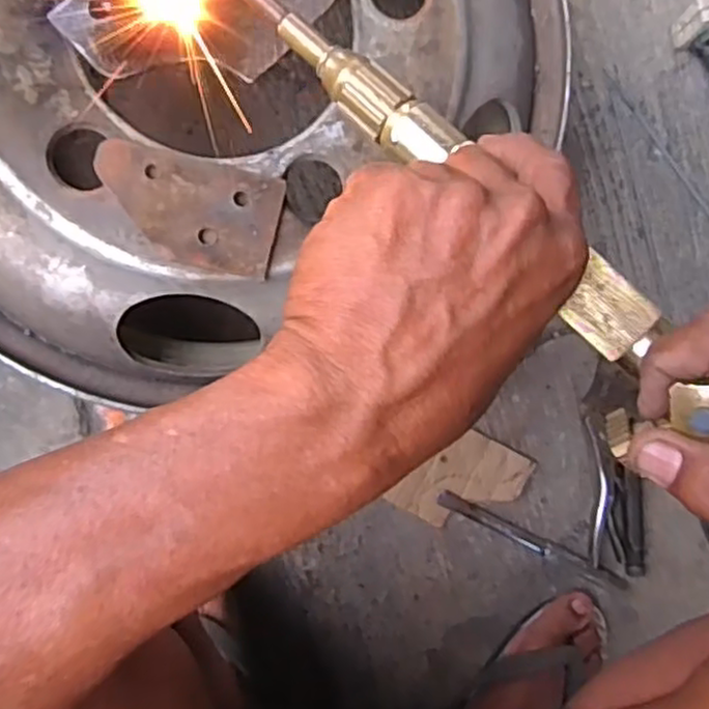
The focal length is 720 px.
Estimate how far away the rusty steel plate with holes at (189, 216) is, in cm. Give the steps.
Opposite edges: (94, 168), (281, 215)
True size ≈ 10.2 cm
Size in pixels = sqrt((281 - 94)^2 + (215 - 168)^2) = 193 px
Distance from the camera = focal length * true size / size in pixels = 720 * 10.2 / 193 = 38.1 cm
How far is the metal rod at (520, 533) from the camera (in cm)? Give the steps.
Opposite edges: (440, 496), (627, 588)
True size ≈ 19.0 cm
Size in pixels = sqrt((627 - 440)^2 + (588 - 496)^2) = 208 px
Distance from the camera = focal length * true size / size in pixels = 720 * 19.0 / 208 = 65.8 cm
